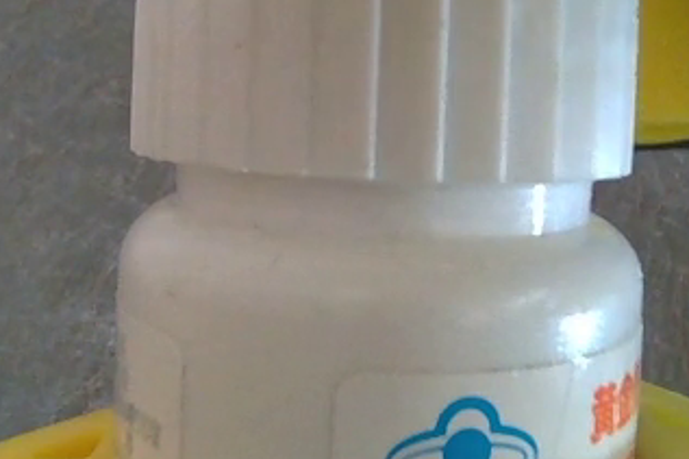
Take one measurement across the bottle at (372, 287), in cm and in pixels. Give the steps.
Physical size ≈ 4.1 cm
Edges: (118, 287), (642, 287)
Apparent size = 642 - 118 = 524 px
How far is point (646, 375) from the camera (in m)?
0.378
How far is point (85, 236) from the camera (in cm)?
37.2
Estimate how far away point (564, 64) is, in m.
0.061
